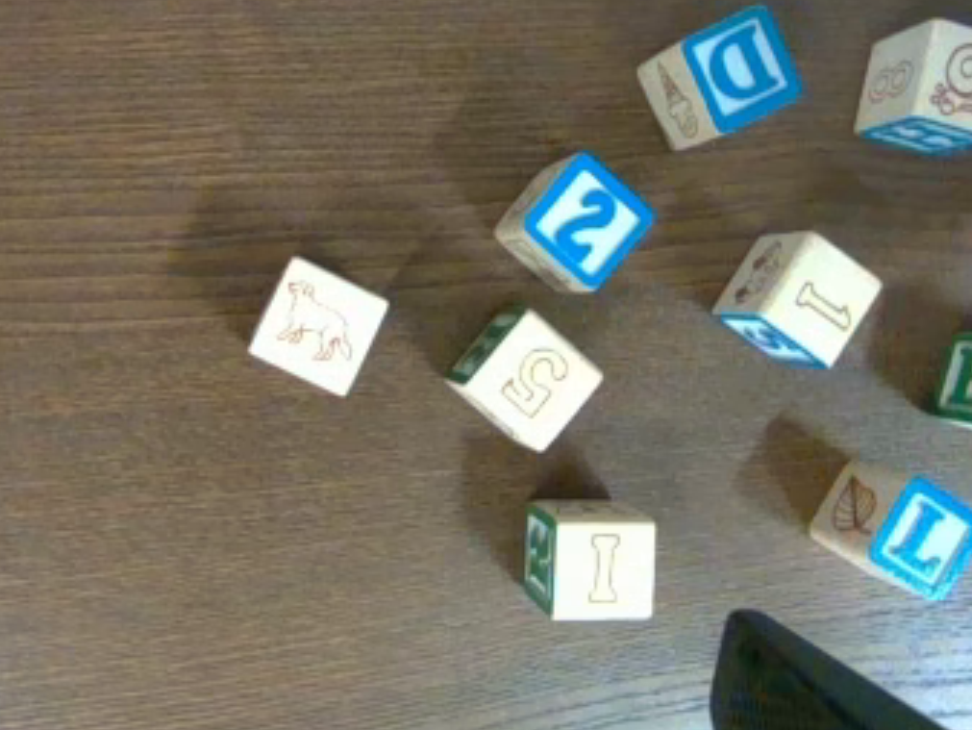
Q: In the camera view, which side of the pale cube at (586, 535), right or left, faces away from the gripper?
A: right
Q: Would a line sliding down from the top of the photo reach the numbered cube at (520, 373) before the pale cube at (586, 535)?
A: yes
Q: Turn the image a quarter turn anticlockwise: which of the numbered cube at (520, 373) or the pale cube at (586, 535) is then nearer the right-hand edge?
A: the pale cube
